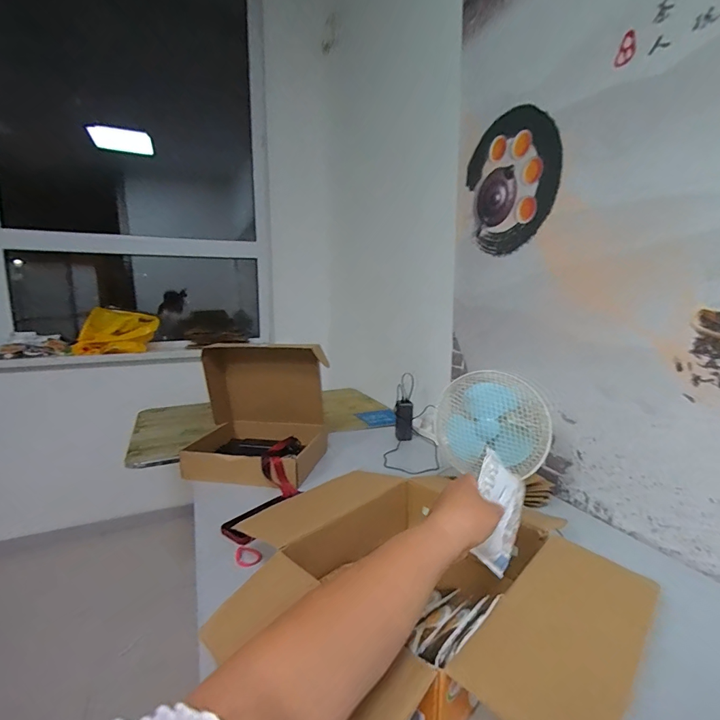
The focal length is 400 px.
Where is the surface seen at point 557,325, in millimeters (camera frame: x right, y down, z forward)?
(458, -80, 924)

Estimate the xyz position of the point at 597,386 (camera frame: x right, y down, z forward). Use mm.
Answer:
(506, 56, 847)

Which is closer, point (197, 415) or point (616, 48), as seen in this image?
point (616, 48)

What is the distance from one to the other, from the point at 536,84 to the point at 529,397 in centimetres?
74.4

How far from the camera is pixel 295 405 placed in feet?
4.190

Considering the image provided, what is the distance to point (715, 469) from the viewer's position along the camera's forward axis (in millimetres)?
659

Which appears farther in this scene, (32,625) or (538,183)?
(32,625)

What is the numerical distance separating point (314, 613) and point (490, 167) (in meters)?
1.114

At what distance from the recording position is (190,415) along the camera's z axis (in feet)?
5.260

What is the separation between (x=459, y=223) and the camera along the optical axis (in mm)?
1197

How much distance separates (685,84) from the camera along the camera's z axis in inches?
25.71

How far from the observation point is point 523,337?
1.019m

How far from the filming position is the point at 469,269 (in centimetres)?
118.6

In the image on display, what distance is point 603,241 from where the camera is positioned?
31.39 inches

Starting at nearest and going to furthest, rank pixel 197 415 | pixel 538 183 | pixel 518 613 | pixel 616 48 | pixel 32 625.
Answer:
1. pixel 518 613
2. pixel 616 48
3. pixel 538 183
4. pixel 197 415
5. pixel 32 625

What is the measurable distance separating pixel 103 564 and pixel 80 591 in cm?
15.3

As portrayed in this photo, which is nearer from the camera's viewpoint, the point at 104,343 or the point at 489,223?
the point at 489,223

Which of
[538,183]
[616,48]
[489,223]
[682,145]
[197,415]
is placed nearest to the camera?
[682,145]

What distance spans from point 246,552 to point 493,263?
3.047 ft

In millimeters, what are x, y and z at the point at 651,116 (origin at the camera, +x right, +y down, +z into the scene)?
(519, -433, 706)

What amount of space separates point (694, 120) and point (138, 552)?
281.4 centimetres

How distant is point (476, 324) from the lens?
3.923ft

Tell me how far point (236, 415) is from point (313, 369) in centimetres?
29.0
